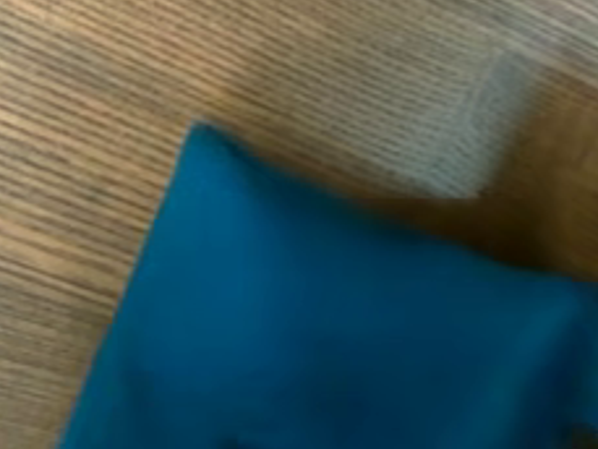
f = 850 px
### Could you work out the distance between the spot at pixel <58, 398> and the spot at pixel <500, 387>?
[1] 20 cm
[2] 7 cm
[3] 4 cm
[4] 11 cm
[4]

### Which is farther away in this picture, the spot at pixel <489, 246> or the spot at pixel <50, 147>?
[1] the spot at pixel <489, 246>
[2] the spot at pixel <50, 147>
[1]

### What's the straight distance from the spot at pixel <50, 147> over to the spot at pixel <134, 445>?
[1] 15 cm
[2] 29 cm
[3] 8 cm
[3]

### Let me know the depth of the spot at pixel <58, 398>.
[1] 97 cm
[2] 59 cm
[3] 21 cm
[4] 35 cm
[3]

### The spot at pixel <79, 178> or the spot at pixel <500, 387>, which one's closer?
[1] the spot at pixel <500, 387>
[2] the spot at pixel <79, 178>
[2]

